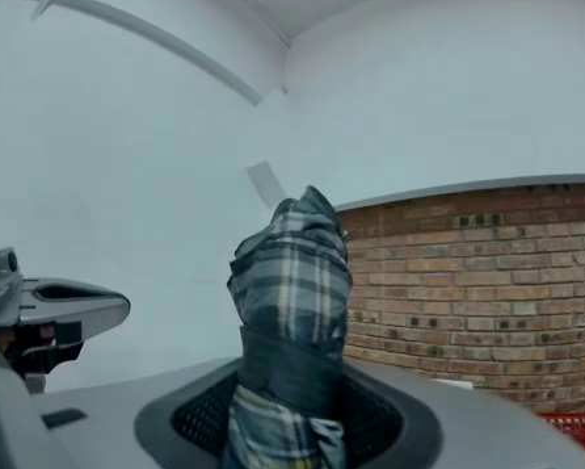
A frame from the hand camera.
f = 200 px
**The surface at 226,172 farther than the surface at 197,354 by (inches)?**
10

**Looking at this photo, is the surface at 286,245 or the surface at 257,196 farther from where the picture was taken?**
surface at 257,196

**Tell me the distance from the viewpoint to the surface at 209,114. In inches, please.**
34

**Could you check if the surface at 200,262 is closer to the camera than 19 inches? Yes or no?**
no

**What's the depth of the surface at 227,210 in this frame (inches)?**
35

